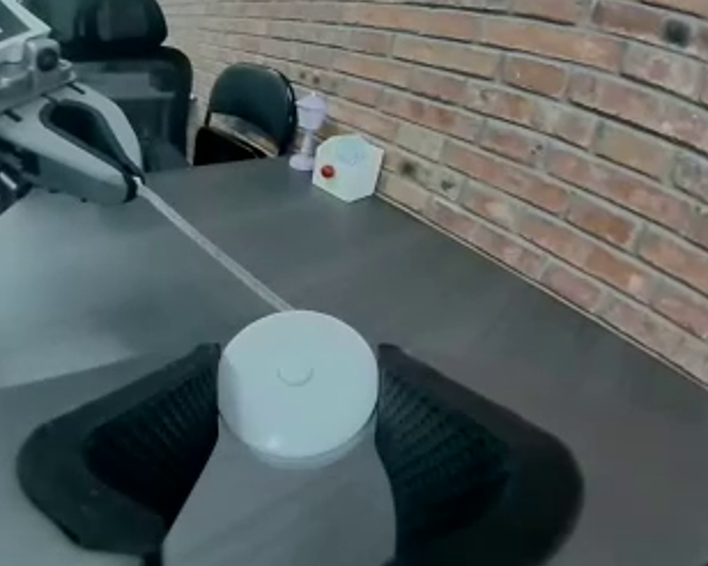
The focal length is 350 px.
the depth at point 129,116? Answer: That's 705 mm.
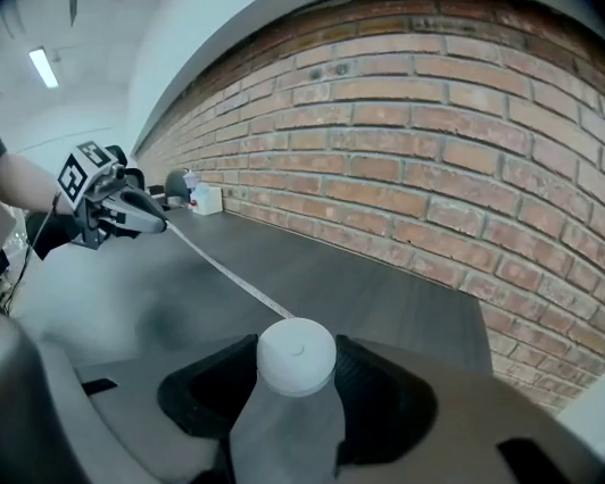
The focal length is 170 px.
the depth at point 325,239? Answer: That's 476 mm.
